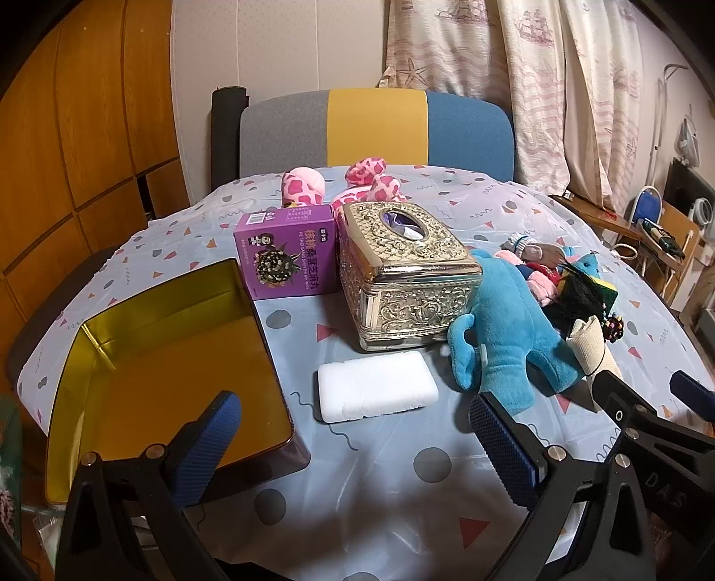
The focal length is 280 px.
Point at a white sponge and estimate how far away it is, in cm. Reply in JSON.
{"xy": [393, 382], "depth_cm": 22.2}
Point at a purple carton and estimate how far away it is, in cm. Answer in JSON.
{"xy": [286, 246], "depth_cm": 30.0}
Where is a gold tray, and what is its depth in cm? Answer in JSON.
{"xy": [147, 364], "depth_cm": 26.0}
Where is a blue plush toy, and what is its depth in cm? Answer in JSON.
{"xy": [512, 330], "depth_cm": 21.9}
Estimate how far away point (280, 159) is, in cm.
91.3
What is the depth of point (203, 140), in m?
1.06
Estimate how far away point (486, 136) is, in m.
0.80
